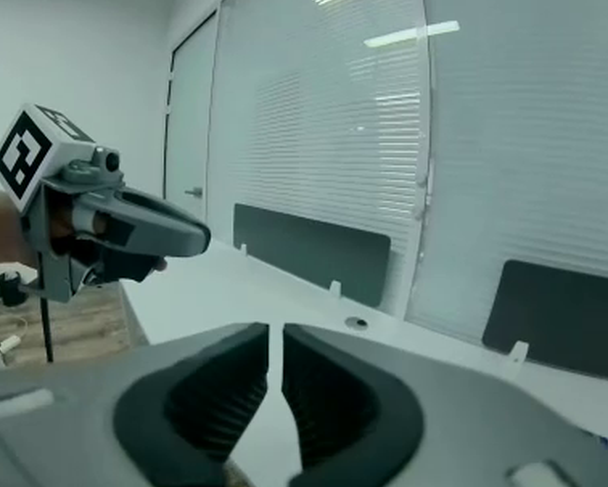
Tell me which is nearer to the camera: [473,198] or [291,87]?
[473,198]

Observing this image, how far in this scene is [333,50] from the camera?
700 millimetres

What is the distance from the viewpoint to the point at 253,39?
3.111 feet

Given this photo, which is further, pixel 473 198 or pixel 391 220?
pixel 391 220

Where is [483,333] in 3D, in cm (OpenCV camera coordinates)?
(46.3, 24.4, 56.2)

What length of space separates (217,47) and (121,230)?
1621mm

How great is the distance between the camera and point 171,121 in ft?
5.87

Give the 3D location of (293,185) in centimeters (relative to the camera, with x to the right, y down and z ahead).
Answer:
(-3.9, -22.3, 91.8)

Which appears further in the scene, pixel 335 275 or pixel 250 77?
pixel 250 77

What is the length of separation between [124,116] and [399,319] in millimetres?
2572

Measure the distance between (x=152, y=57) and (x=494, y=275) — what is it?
2957 mm

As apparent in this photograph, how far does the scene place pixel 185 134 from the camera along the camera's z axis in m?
1.59

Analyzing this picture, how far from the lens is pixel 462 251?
59.3cm

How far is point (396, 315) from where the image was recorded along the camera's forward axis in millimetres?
715

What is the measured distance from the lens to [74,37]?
3.681 ft

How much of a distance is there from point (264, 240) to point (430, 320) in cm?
67.4

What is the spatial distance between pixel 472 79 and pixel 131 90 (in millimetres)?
2582

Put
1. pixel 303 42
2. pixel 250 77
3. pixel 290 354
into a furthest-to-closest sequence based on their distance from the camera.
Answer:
pixel 250 77 > pixel 303 42 > pixel 290 354

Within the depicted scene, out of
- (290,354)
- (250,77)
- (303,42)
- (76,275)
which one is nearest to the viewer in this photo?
(290,354)

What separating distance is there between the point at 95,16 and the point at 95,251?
289.5 cm

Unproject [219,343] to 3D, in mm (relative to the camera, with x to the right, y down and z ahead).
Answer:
(-31, 39, 88)

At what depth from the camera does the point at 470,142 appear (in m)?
0.53

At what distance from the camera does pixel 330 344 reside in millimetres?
93
